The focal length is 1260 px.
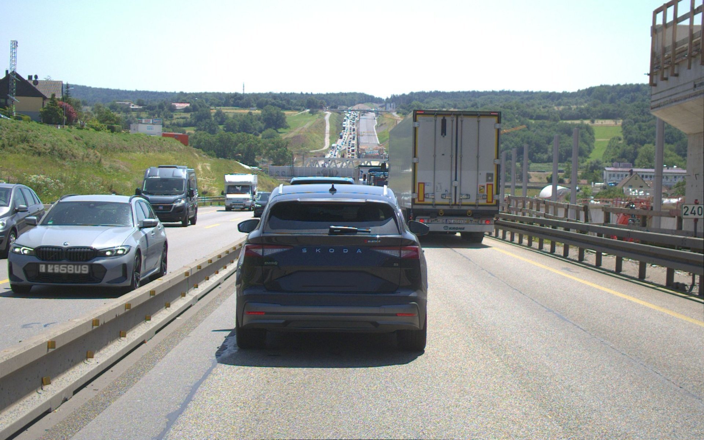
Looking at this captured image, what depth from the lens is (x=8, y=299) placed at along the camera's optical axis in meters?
17.4

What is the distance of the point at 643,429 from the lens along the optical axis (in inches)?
330

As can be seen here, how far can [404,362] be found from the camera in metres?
11.4

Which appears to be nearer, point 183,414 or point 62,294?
point 183,414

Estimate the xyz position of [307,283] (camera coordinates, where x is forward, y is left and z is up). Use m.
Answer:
(10.79, 0.36, -0.58)

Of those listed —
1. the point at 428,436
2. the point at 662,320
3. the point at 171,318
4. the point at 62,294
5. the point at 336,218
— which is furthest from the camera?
the point at 62,294

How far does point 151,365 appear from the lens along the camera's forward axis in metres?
11.1

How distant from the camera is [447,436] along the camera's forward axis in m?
8.03

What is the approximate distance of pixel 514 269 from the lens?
84.3 ft

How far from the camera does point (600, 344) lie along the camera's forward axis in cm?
1321

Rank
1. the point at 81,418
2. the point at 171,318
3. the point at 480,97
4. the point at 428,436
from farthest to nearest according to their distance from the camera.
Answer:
1. the point at 480,97
2. the point at 171,318
3. the point at 81,418
4. the point at 428,436

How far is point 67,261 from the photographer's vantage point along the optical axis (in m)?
18.4

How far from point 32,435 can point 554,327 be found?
8170mm

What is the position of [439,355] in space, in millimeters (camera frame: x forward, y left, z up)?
(12031, -856, -1329)

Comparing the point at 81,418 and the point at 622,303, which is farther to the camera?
the point at 622,303

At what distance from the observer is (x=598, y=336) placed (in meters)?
14.0

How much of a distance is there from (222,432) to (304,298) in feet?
9.53

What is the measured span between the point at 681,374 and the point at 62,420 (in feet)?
18.2

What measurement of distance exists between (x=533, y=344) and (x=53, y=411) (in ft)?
20.1

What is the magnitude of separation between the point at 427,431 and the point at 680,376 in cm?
357

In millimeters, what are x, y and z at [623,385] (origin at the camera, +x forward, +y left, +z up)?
(10373, -2261, -1398)

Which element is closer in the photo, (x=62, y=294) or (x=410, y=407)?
(x=410, y=407)

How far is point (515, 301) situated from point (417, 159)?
2252cm
